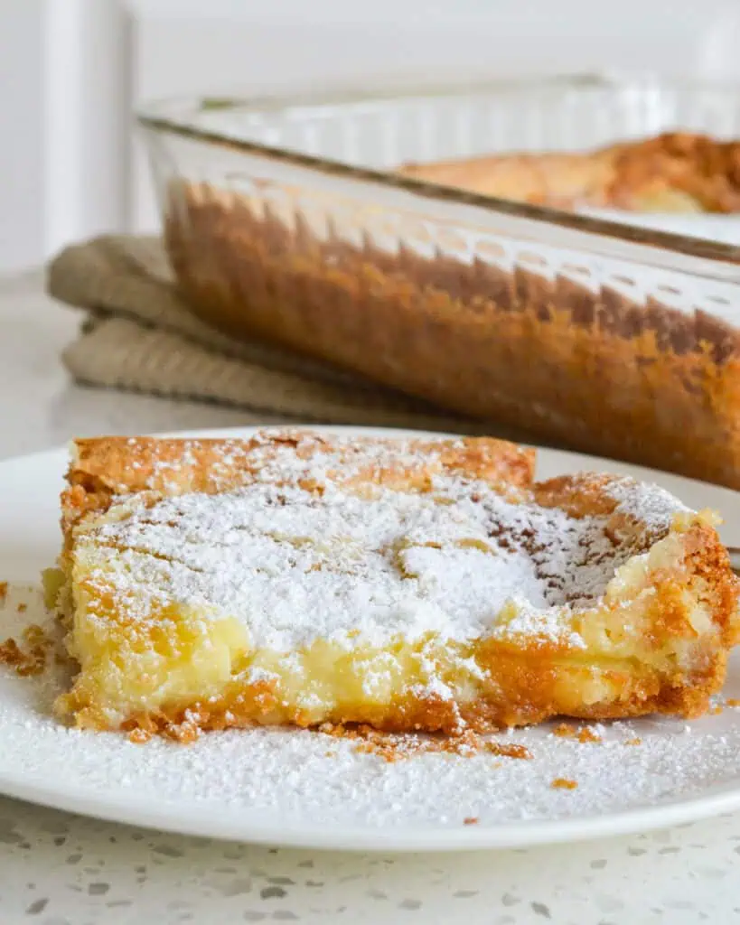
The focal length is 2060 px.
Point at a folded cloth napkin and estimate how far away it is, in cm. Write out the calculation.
Pixel: (205, 354)
Endpoints: (46, 284), (523, 435)
Span in the image = √((523 - 46)² + (435 - 284)²) = 500 px
True span ≈ 14.5 cm
Distance = focal length · true span / span in the image = 2060 · 14.5 / 500 = 59.7 cm
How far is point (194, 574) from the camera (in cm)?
37.4
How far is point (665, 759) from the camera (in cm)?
35.5
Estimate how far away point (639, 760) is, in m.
0.356
